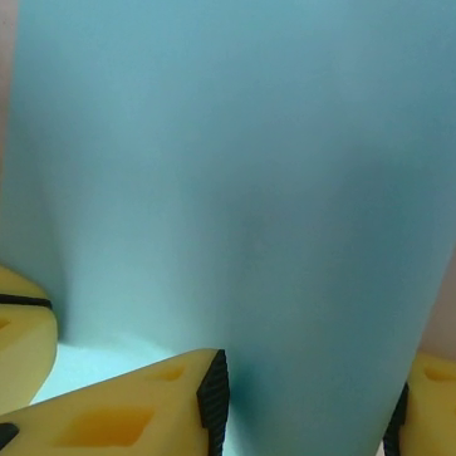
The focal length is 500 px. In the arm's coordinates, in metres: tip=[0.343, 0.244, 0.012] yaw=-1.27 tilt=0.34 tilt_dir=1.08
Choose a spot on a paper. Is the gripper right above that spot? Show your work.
Paper: at (264, 168)
Where the gripper would land: (305, 372)
Gap right in the picture ≈ -0.008 m
Gap up in the picture ≈ 0.038 m
Picture right, in the arm's axes = (cos(yaw), sin(yaw)) = (cos(-1.27), sin(-1.27)) = (0.296, -0.955)
Picture up, in the arm's axes = (-sin(yaw), cos(yaw)) = (0.955, 0.296)
Move = gap right × picture right + gap up × picture up = -0.008 × (0.296, -0.955) + 0.038 × (0.955, 0.296) = (0.034, 0.019) m
Target = tip + move = (0.343, 0.244) + (0.034, 0.019) = (0.377, 0.263) m
Length of the move = √(0.034² + 0.019²) = 0.039 m
Lined up (within 0.02 m)? 0.039 ≥ 0.02, so no
